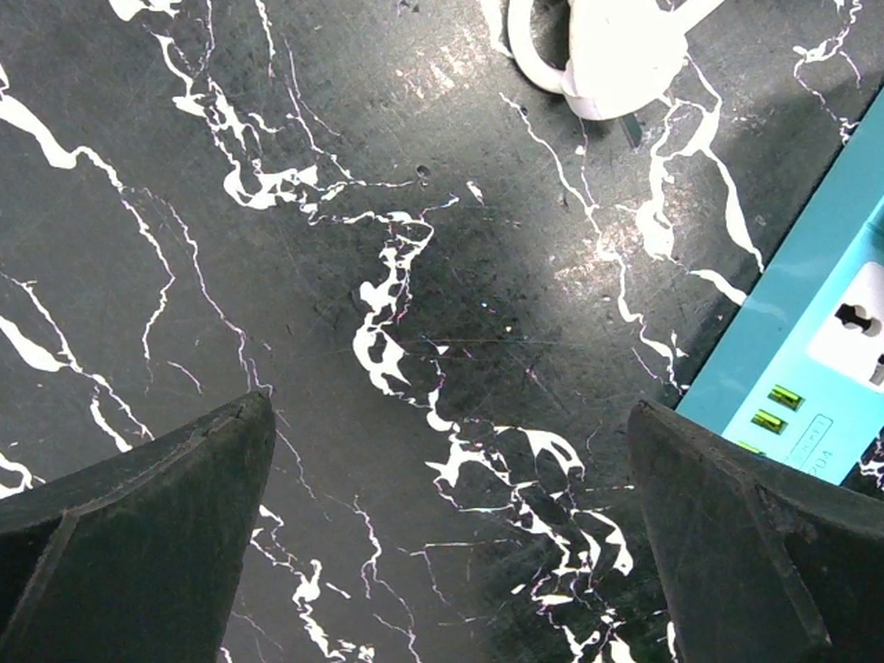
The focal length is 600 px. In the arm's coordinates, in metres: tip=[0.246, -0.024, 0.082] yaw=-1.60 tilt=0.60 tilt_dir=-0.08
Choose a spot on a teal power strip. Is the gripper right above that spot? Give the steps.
Teal power strip: at (800, 387)
Spot straight below the gripper: (444, 335)
Gap right in the picture ≈ 0.113 m
Gap up in the picture ≈ -0.009 m
Picture right, in the arm's axes = (cos(yaw), sin(yaw)) = (cos(-1.60), sin(-1.60)) = (-0.029, -1.000)
Picture up, in the arm's axes = (-sin(yaw), cos(yaw)) = (1.000, -0.029)
Move = gap right * picture right + gap up * picture up = 0.113 * (-0.029, -1.000) + (-0.009) * (1.000, -0.029) = (-0.012, -0.113) m
New position = tip + move = (0.246, -0.024) + (-0.012, -0.113) = (0.234, -0.137) m
Length of the move = sqrt((-0.012)^2 + (-0.113)^2) = 0.114 m
Lined up (within 0.02 m)? 0.114 >= 0.02, so no
